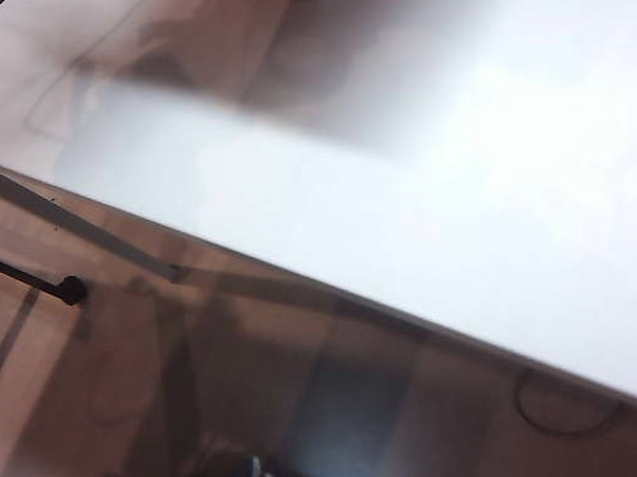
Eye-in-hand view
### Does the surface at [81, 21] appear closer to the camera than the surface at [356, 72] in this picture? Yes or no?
no

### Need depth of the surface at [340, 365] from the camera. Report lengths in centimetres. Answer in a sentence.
It's 105.9 cm away.

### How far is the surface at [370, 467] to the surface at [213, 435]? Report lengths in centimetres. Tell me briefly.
Around 31.4 cm, point to point.

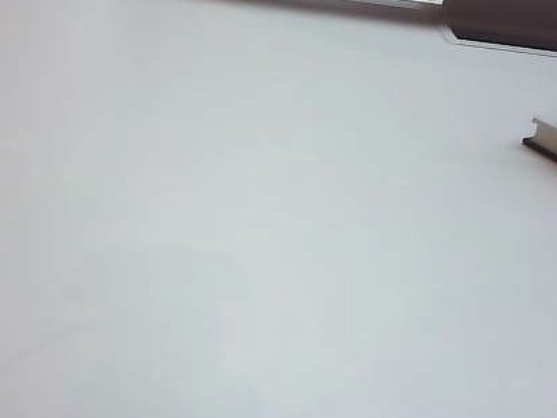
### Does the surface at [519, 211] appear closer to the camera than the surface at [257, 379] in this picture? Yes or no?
no

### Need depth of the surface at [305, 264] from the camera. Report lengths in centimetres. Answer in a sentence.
It's 34.6 cm away.

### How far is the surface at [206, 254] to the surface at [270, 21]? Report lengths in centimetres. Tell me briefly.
Around 42.0 cm, point to point.

